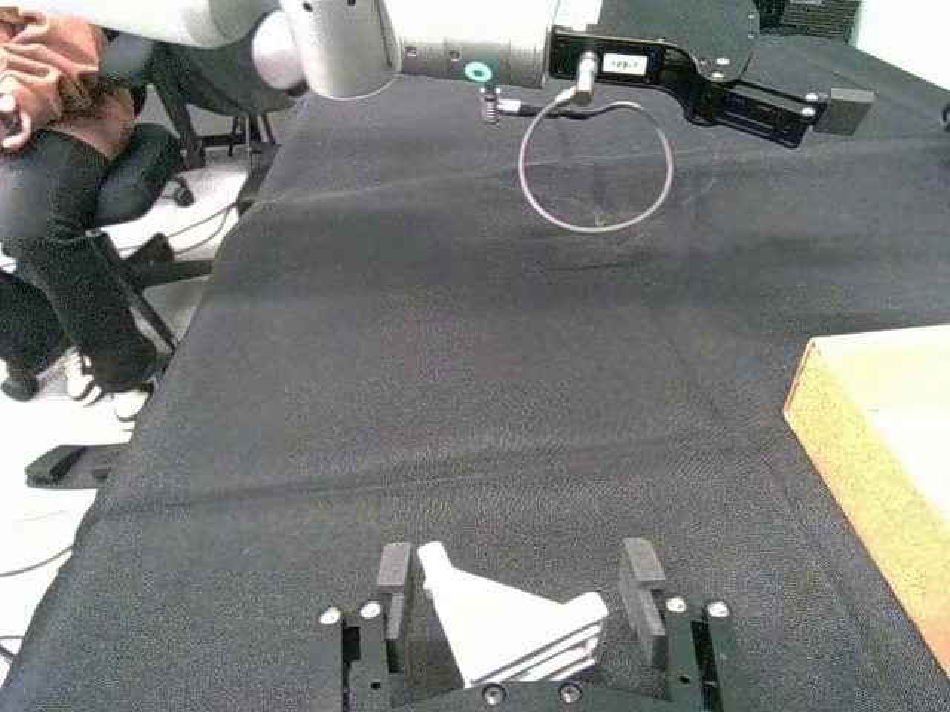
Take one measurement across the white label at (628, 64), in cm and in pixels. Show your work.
Real size ≈ 2.2 cm
Edge pixels: (601, 63), (646, 66)
Size in the image = √((646 - 601)² + (66 - 63)²) = 45 px
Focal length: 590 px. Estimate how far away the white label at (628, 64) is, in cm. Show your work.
Depth = focal length · real size / size in the image = 590 · 2.2 / 45 = 28.8 cm
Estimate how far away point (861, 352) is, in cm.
21.8
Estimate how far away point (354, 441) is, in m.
0.250
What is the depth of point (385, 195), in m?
0.424
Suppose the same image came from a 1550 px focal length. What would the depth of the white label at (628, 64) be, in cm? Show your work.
Depth = focal length · real size / size in the image = 1550 · 2.2 / 45 = 75.8 cm
